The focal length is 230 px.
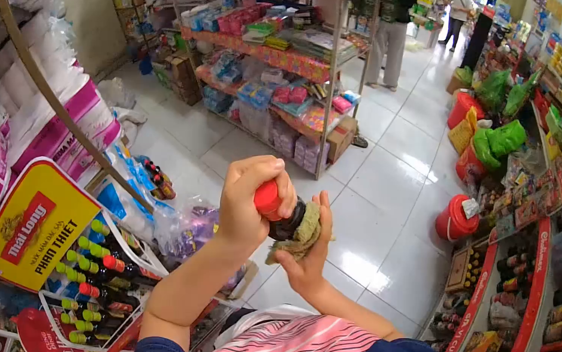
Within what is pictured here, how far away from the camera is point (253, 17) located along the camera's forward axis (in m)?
0.971

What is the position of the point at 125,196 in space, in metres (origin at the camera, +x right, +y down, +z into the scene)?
(-0.502, 0.063, 0.627)

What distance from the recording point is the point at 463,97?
5.029ft

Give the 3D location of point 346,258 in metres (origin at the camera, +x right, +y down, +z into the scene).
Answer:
(0.394, 0.490, 1.290)

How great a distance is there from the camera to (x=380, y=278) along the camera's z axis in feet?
3.873

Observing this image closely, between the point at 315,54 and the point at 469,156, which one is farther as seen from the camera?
the point at 469,156

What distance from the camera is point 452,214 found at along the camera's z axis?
1099 millimetres

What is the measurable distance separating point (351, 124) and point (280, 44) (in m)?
0.699

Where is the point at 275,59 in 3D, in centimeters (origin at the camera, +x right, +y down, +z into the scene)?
(-2.6, -54.4, 98.8)

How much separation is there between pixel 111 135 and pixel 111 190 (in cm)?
25.0

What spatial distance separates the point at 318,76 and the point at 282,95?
0.340m

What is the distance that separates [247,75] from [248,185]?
4.069ft

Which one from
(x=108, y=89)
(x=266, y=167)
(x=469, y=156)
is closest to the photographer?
(x=266, y=167)

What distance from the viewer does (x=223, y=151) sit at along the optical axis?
1752 mm

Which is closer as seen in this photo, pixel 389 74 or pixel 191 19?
pixel 191 19

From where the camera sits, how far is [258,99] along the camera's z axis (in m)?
1.272

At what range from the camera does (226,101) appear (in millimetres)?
1760

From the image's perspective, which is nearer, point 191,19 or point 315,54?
point 315,54

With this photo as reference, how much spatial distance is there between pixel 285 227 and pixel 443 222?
1334mm

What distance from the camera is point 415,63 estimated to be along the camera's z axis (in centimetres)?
227.9

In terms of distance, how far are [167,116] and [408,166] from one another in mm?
2054

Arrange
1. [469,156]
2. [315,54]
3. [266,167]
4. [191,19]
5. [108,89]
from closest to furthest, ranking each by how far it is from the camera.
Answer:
[266,167]
[315,54]
[191,19]
[469,156]
[108,89]

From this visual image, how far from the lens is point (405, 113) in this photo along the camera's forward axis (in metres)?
1.812
